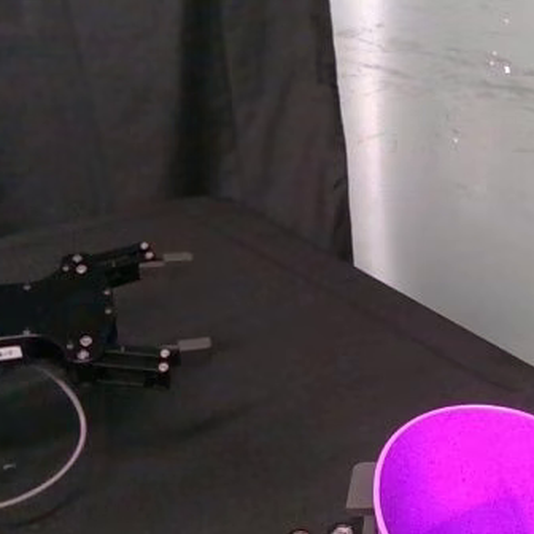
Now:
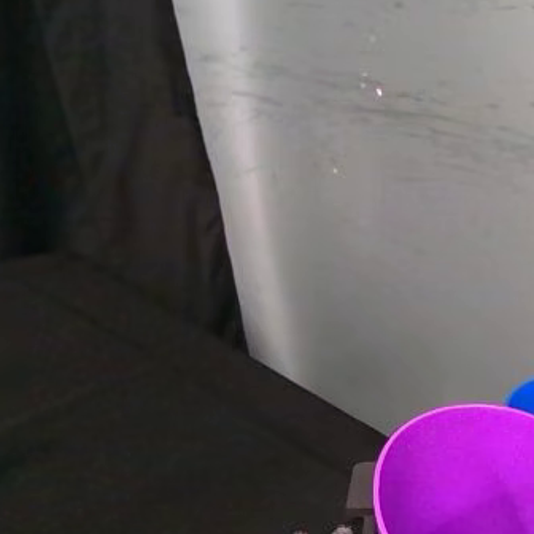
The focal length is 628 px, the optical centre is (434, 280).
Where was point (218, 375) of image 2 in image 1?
[370, 301]
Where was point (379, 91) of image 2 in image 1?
[506, 69]
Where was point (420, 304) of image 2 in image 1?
[525, 266]
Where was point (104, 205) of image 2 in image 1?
[251, 159]
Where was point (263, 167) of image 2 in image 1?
[385, 135]
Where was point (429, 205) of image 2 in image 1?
out of view
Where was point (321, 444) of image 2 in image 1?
[465, 358]
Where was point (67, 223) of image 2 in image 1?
[220, 172]
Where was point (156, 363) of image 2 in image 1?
[317, 288]
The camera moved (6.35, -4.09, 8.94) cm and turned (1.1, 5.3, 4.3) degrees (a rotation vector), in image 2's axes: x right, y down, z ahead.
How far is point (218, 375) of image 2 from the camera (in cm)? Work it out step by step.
Match in image 1: (370, 301)
Lens distortion: small
With the camera's turn undone = (370, 301) rotated by (-1.1, -5.3, -4.3) degrees = (313, 320)
Disparity in x = 313 - 218 = 95 px
Pixels from centre = 313 - 434 = -121 px
Depth = (focal length × move right - pixels from centre × move ahead) / disparity = (628 × 6.35 - (-121) × 8.94) / 95 = (3987.8 - (-1081.74)) / 95 = 5069.54 / 95 = 53.4 cm
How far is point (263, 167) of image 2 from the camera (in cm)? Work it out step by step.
Match in image 1: (385, 135)
Lens distortion: small
With the camera's turn undone = (385, 135) rotated by (-1.1, -5.3, -4.3) degrees = (316, 152)
Disparity in x = 316 - 263 = 53 px
Pixels from centre = 316 - 434 = -118 px
Depth = (focal length × move right - pixels from centre × move ahead) / disparity = (628 × 6.35 - (-118) × 8.94) / 53 = (3987.8 - (-1054.92)) / 53 = 5042.72 / 53 = 95.1 cm
